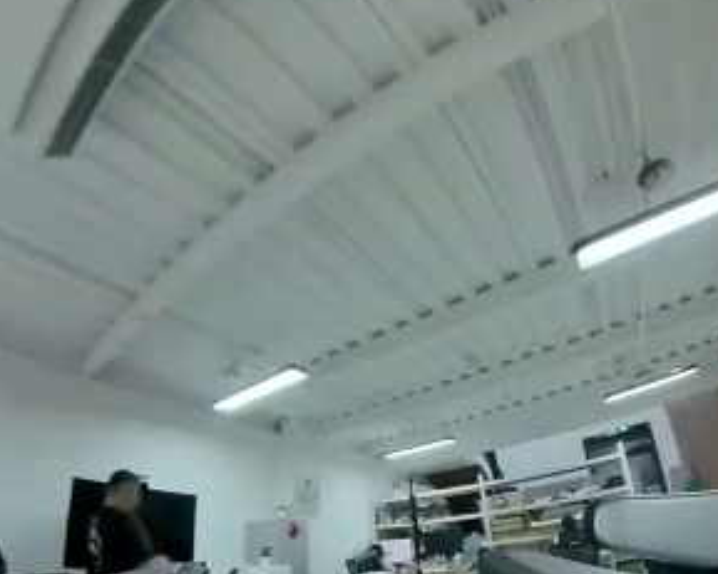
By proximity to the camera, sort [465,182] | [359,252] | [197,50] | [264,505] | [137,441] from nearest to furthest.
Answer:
[197,50] → [465,182] → [359,252] → [137,441] → [264,505]

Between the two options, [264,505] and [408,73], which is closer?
[408,73]

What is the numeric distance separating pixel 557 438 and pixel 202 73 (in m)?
5.57

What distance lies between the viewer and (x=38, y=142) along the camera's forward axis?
1.26m

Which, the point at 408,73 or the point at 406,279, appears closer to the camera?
the point at 408,73

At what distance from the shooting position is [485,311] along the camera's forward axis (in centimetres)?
289.0

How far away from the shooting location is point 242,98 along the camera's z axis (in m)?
1.63

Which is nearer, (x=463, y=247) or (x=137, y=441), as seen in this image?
(x=463, y=247)

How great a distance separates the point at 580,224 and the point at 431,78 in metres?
1.52

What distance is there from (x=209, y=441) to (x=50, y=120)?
367.4 cm

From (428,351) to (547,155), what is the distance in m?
2.24

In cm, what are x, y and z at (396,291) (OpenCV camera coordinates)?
(28.5, 3.4, 289.6)

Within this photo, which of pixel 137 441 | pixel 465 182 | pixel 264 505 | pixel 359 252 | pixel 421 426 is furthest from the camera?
pixel 421 426

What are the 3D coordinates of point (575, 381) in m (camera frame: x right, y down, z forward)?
(2.871, 1.141, 4.458)

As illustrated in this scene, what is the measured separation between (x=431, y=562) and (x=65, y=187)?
17.806 ft

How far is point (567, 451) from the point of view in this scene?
4.47 metres

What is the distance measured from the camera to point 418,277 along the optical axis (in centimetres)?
277.0

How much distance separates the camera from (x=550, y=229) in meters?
2.43

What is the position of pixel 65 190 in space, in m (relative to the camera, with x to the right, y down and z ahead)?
(-1.615, -0.619, 1.807)

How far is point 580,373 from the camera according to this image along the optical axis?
4.33 m

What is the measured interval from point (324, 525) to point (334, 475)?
0.80m

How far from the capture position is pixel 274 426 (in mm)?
4761

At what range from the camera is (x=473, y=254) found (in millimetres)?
2601
